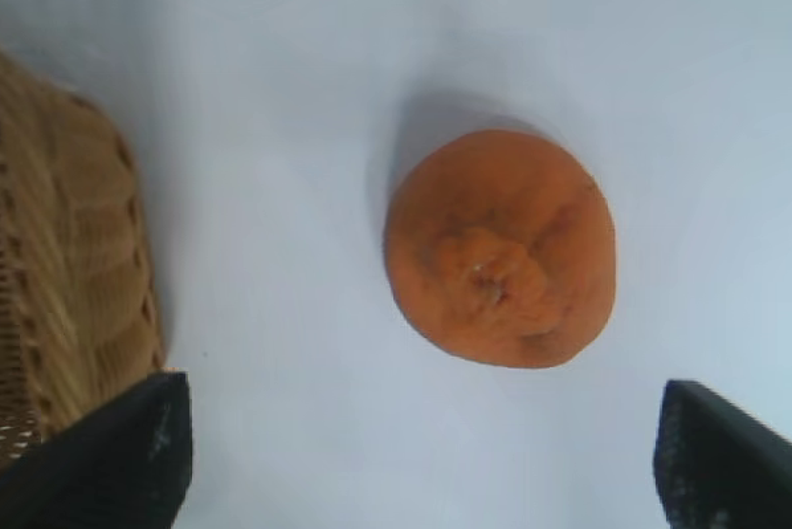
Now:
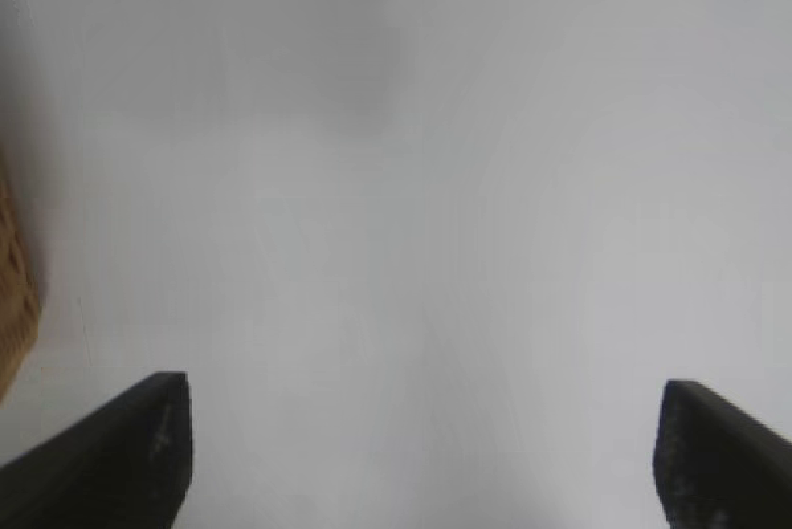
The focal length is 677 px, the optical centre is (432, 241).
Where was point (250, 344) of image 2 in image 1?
[391, 420]
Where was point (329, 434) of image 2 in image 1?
[468, 524]
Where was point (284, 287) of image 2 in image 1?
[432, 362]
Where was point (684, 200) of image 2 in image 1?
out of view
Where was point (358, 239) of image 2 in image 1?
hidden
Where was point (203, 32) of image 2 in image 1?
[371, 87]
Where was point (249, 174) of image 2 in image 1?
hidden
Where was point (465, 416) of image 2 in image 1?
[625, 523]
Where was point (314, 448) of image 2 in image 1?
out of view
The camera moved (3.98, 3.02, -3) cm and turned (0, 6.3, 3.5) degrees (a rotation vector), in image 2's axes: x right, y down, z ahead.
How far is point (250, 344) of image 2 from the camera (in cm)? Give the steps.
Match in image 1: (391, 420)
Lens distortion: small
With the camera's turn undone = (391, 420) rotated by (0, -6.3, -3.5) degrees = (327, 427)
Shift in y = 427 - 344 = 83 px
Pixels from centre = 427 - 241 = 186 px
Depth = (focal length * move down - pixels from centre * move ahead) / shift = (677 * 3.02 - 186 * (-3)) / 83 = (2044.54 - (-558)) / 83 = 2602.54 / 83 = 31.4 cm
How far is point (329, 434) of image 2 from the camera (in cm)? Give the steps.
Match in image 1: (468, 524)
Lens distortion: small
With the camera's turn undone = (468, 524) rotated by (0, -6.3, -3.5) degrees = (411, 523)
Shift in y = 523 - 434 = 89 px
Pixels from centre = 523 - 241 = 282 px
Depth = (focal length * move down - pixels from centre * move ahead) / shift = (677 * 3.02 - 282 * (-3)) / 89 = (2044.54 - (-846)) / 89 = 2890.54 / 89 = 32.5 cm
